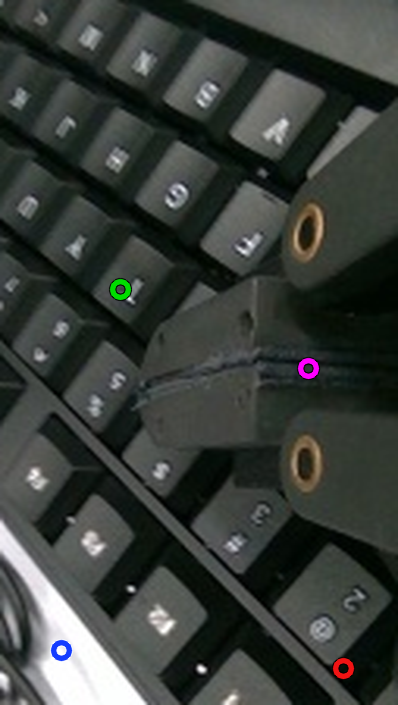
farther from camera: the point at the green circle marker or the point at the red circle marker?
The point at the green circle marker is further away.
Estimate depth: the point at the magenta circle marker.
78 mm.
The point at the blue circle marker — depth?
It's 141 mm away.
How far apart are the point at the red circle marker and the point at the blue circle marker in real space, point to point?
The distance is about 72 mm.
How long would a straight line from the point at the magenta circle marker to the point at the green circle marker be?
My estimate is 63 mm.
